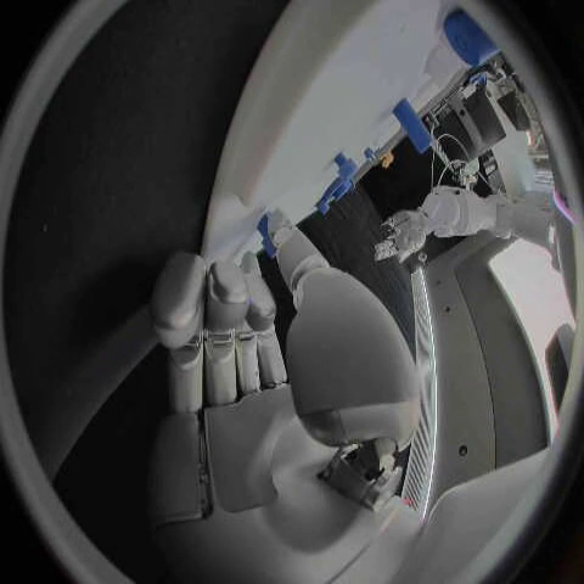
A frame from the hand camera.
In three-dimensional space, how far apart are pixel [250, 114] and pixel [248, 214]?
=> about 0.073 m
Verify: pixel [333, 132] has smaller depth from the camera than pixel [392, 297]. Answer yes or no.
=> yes
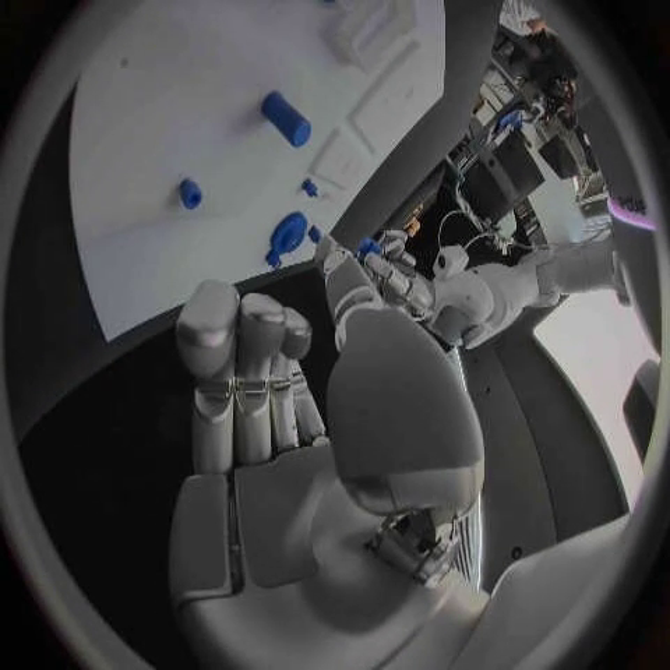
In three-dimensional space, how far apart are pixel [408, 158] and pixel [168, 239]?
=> about 0.465 m
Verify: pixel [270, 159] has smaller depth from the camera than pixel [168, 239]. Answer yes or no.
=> no
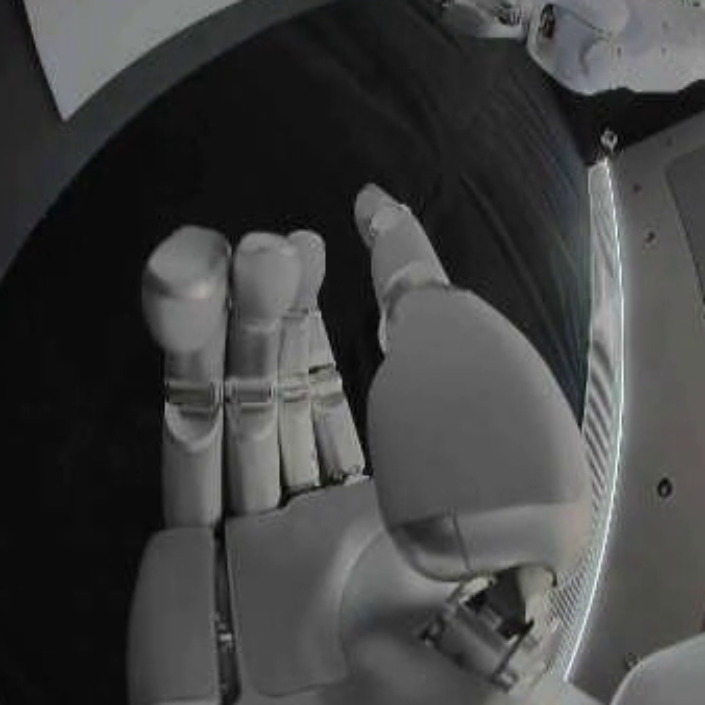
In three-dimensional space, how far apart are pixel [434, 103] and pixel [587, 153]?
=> about 2.271 m
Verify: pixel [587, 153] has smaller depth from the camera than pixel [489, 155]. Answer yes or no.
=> no
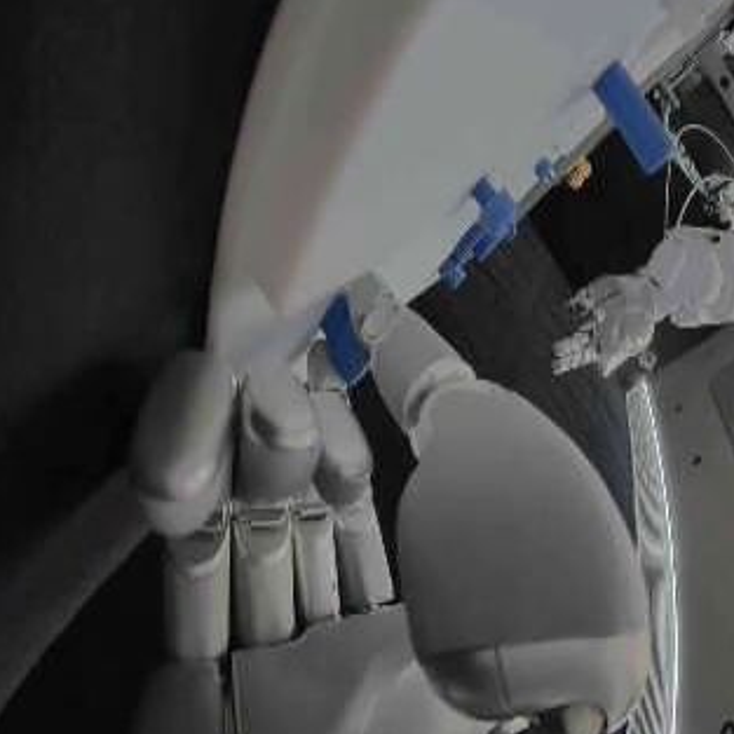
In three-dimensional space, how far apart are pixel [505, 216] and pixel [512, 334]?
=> about 1.337 m
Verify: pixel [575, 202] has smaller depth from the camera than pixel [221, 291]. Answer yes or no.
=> no
